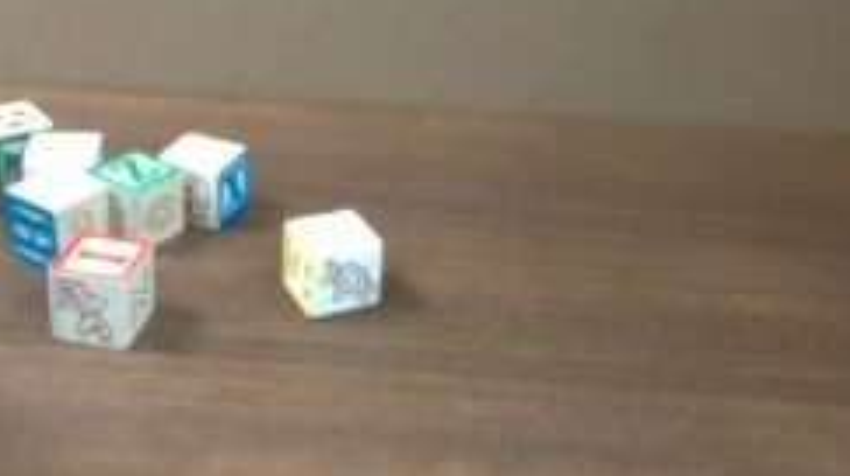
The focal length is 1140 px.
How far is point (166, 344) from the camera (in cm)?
41.9
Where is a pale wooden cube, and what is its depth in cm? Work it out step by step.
Position in the image: (330, 246)
Edges: (285, 264), (383, 264)
Size in pixels = 383 - 285 = 98 px
Real size ~ 3.8 cm
Distance = focal length * real size / size in pixels = 1140 * 3.8 / 98 = 44.2 cm
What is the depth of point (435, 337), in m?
0.439
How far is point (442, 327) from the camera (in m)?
0.447
